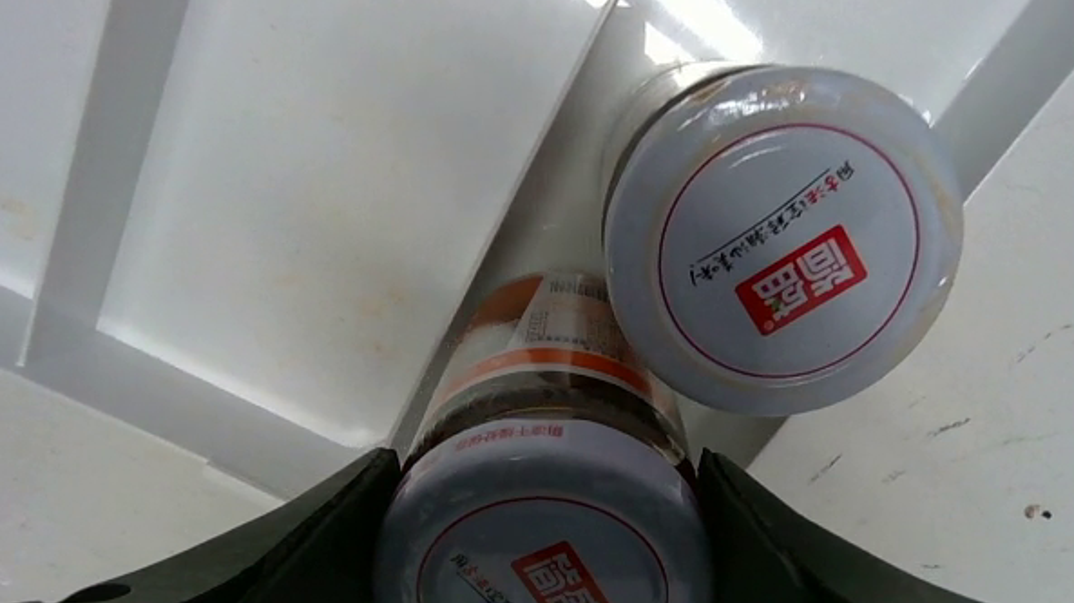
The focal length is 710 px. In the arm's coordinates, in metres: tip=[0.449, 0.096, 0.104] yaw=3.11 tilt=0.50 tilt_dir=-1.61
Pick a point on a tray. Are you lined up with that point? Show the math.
Tray: pixel (310, 180)
Where the gripper would land: (550, 466)
Error right in the picture: about -0.073 m
Error up in the picture: about 0.049 m
Picture right, in the arm's axes = (cos(yaw), sin(yaw)) = (cos(3.11), sin(3.11)) = (-1.000, 0.032)
Picture up, in the arm's axes = (-sin(yaw), cos(yaw)) = (-0.032, -1.000)
Move = error right * picture right + error up * picture up = -0.073 * (-1.000, 0.032) + 0.049 * (-0.032, -1.000) = (0.071, -0.051) m
Goal = tip + move = (0.449, 0.096) + (0.071, -0.051) = (0.520, 0.045) m
Distance to move = sqrt(0.071^2 + (-0.051)^2) = 0.087 m
Lined up (within 0.02 m)? 0.087 >= 0.02, so no
